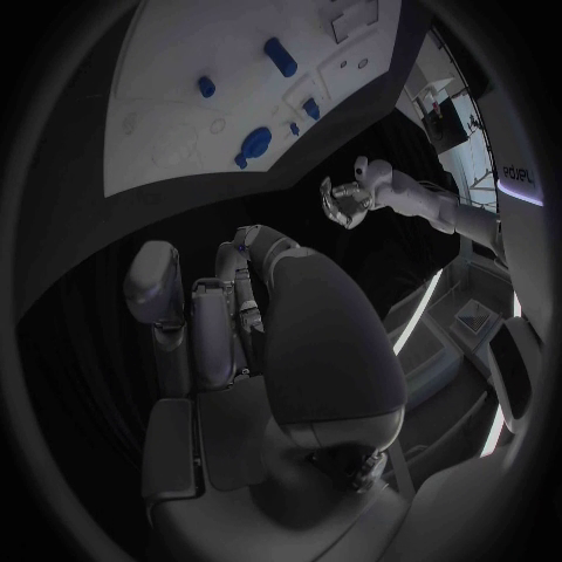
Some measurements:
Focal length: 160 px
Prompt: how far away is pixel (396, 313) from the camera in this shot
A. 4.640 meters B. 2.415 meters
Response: B

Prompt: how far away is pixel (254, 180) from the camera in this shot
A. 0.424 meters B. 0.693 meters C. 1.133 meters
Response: A

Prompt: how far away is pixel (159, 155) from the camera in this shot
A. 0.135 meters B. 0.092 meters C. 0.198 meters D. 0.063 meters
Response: A

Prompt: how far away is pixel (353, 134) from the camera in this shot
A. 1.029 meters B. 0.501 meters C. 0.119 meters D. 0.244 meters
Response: B

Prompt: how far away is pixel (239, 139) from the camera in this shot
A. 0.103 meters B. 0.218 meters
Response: B

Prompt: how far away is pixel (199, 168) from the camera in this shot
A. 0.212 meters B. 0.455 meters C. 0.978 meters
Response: A

